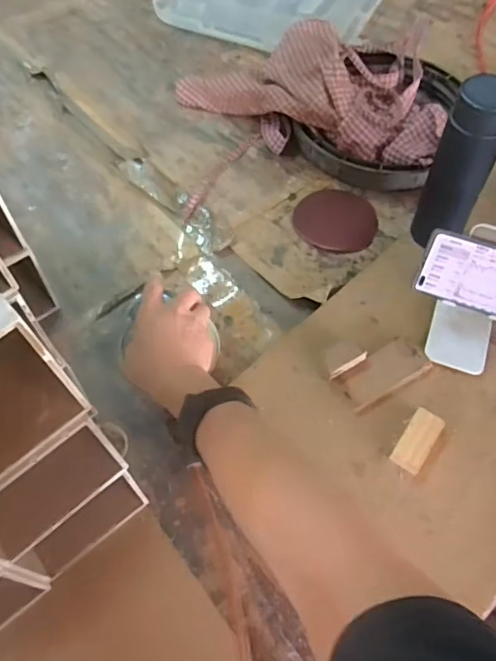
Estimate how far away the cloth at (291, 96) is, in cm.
76.9
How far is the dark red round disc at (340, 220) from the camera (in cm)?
71.2
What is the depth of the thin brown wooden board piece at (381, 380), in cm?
57.3
